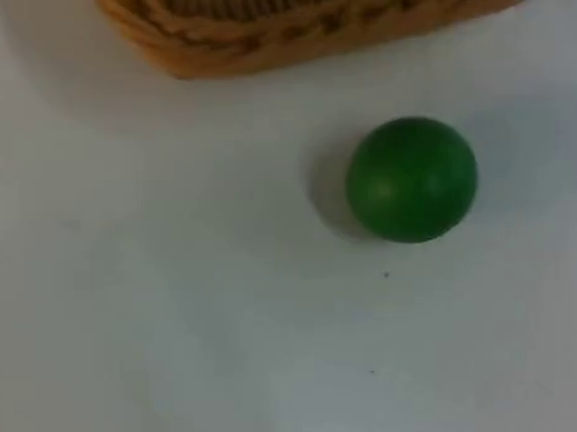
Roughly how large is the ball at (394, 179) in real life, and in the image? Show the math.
Actual span ~ 4.3 cm
Opposite edges: (346, 179), (477, 179)
Span in pixels = 477 - 346 = 131 px
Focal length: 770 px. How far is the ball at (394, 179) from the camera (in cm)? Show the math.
Depth = focal length * actual span / span in pixels = 770 * 4.3 / 131 = 25.3 cm
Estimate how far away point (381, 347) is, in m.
0.28
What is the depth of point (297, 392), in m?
0.27
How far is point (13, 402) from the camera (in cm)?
24.7
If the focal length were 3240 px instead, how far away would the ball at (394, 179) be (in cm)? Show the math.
Depth = focal length * actual span / span in pixels = 3240 * 4.3 / 131 = 106.4 cm
